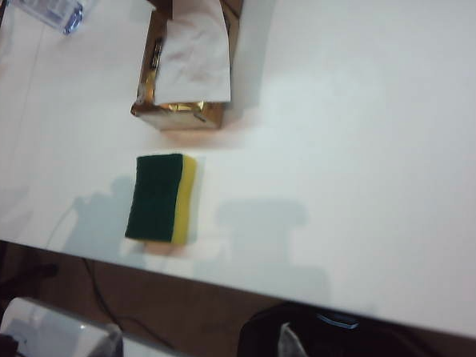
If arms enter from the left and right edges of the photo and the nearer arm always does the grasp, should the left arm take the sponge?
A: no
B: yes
B

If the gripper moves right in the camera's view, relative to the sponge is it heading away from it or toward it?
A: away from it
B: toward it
A

